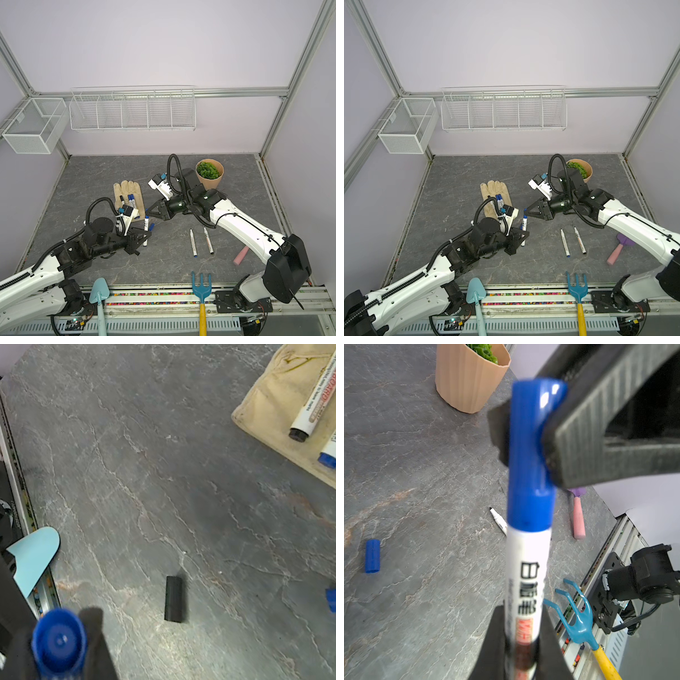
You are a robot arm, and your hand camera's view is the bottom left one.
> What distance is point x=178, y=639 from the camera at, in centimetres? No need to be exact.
35 centimetres
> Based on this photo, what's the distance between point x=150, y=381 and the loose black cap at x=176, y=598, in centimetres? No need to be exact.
22 centimetres
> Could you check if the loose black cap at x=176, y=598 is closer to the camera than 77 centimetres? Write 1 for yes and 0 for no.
1
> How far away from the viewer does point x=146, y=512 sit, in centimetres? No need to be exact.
39 centimetres
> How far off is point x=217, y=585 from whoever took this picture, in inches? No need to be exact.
13 inches
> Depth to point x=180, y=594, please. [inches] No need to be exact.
14 inches
